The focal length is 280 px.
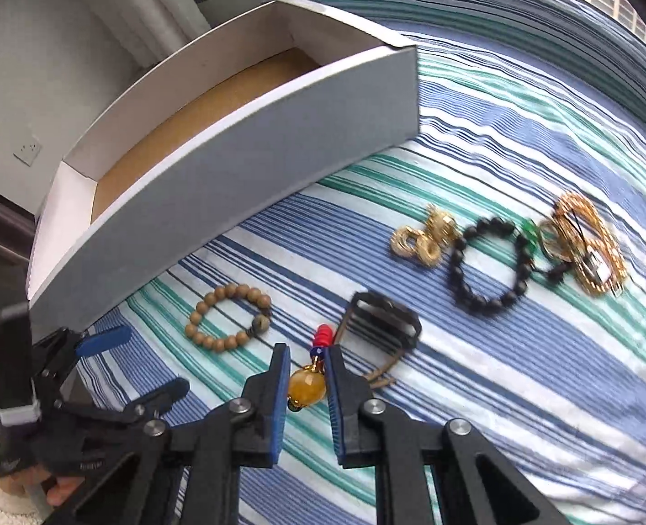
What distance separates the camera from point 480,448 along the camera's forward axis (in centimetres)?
5.2

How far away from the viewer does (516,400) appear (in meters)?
0.14

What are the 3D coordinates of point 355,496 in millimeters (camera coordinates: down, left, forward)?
(158, -25, 141)

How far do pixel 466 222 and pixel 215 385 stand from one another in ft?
0.76

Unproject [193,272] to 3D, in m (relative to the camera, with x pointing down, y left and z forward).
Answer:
(0.008, 0.119, 0.237)

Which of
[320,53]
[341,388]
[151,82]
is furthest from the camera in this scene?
[151,82]

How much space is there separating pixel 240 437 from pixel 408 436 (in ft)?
0.15

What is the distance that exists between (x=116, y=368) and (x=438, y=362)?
0.998ft

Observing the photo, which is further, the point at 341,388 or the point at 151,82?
the point at 151,82

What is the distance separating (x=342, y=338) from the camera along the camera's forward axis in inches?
7.27

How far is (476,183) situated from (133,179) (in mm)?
421

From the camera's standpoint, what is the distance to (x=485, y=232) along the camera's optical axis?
0.608 ft

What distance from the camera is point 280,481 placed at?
15.6 centimetres

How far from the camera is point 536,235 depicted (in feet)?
0.56

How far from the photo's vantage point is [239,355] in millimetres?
199

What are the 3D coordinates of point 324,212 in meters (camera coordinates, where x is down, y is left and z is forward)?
(-0.041, -0.001, 0.225)

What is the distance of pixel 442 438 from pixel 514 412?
13.1 cm

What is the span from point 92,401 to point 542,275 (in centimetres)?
46.2

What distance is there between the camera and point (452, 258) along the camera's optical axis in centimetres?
18.3

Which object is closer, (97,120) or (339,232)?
(339,232)

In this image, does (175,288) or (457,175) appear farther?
(175,288)

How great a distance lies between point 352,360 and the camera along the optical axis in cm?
17.9

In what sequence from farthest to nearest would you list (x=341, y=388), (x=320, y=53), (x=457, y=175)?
(x=320, y=53) → (x=457, y=175) → (x=341, y=388)
